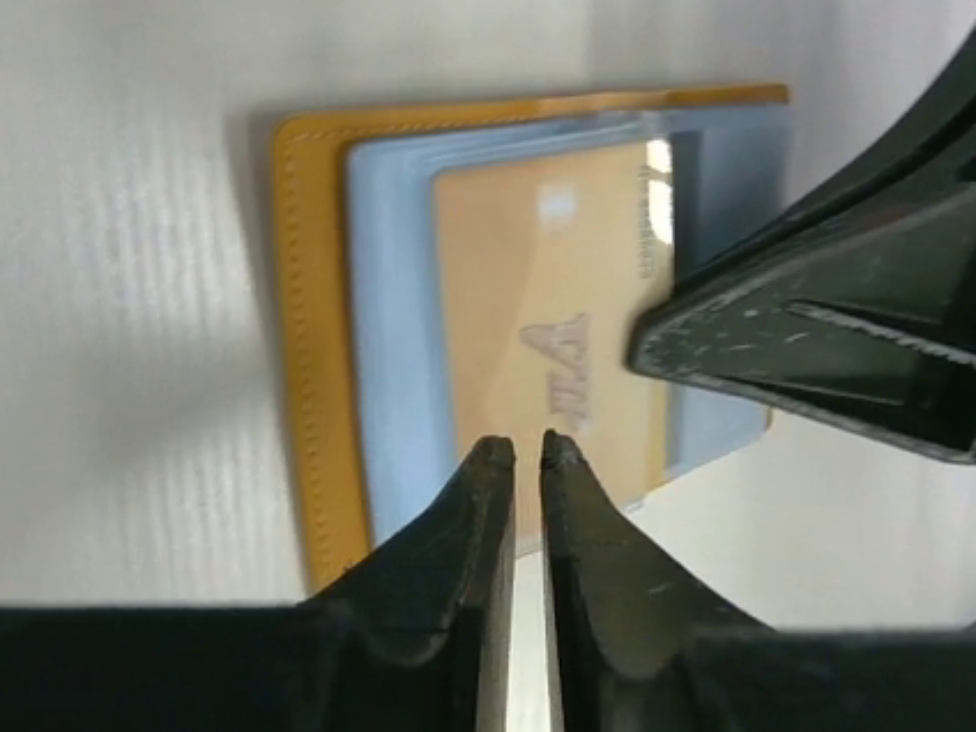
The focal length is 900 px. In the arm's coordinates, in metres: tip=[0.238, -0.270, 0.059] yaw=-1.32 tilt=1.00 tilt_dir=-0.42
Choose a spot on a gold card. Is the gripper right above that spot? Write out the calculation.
Gold card: at (551, 242)
Where the gripper would land: (390, 417)
Error right in the picture ~ 0.037 m
Error up in the picture ~ 0.033 m
Picture right, in the arm's axes = (cos(yaw), sin(yaw)) = (cos(-1.32), sin(-1.32)) = (0.248, -0.969)
Picture up, in the arm's axes = (-sin(yaw), cos(yaw)) = (0.969, 0.248)
Move = error right * picture right + error up * picture up = 0.037 * (0.248, -0.969) + 0.033 * (0.969, 0.248) = (0.041, -0.028) m
Goal = tip + move = (0.238, -0.270) + (0.041, -0.028) = (0.279, -0.298) m
Distance to move = sqrt(0.041**2 + (-0.028)**2) = 0.050 m
Lined up (within 0.02 m)? 0.050 >= 0.02, so no
